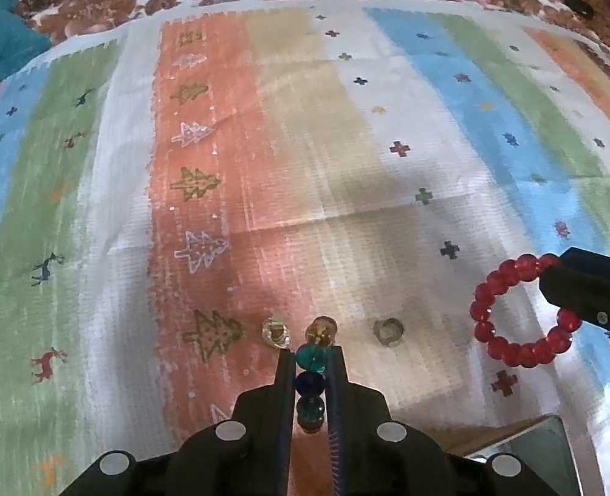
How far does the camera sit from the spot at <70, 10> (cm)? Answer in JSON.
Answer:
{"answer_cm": 50.6}
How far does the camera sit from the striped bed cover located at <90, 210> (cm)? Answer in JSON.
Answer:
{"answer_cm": 29.3}
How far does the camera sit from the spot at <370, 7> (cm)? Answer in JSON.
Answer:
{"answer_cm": 51.9}
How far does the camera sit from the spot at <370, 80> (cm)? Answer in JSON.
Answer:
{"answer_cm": 39.9}
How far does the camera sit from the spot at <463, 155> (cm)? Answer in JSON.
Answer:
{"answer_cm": 34.2}
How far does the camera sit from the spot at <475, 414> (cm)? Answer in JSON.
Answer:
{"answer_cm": 22.0}
